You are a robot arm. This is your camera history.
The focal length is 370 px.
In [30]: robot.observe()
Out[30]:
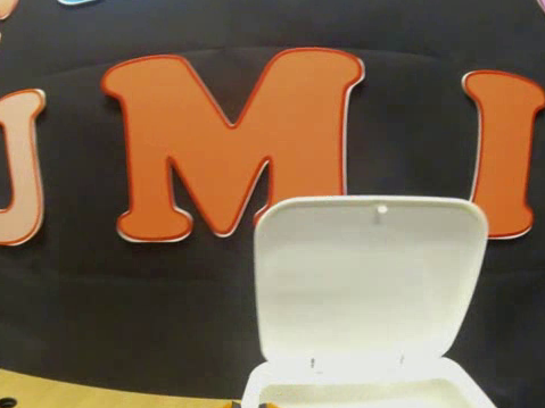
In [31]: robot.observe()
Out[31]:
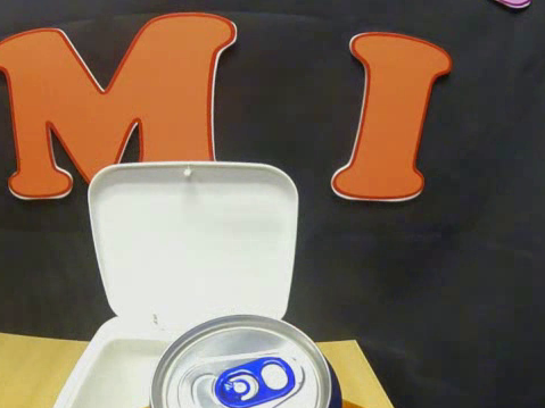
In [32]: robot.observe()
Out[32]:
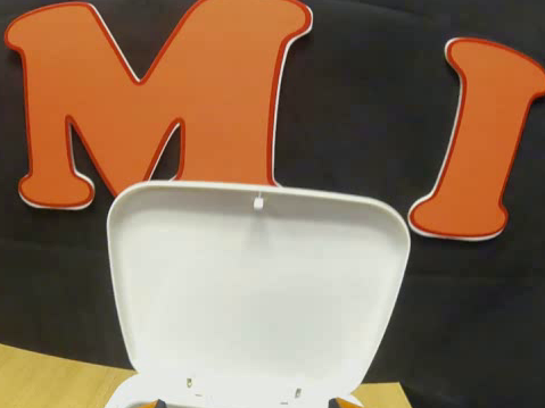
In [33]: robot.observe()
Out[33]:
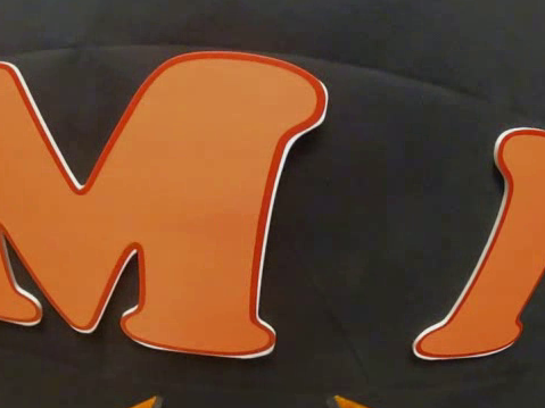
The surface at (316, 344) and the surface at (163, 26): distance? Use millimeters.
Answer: 297 millimetres
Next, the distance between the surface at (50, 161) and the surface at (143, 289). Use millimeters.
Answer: 122 millimetres
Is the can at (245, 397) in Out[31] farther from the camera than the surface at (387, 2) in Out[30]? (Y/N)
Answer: N
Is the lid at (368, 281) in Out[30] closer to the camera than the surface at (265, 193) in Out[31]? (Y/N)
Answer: Y
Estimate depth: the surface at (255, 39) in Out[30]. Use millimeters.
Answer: 385 millimetres
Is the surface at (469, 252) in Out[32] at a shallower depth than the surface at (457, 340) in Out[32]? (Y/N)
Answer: Y
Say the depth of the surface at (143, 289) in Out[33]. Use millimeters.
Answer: 243 millimetres
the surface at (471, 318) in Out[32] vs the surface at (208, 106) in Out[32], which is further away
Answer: the surface at (471, 318) in Out[32]
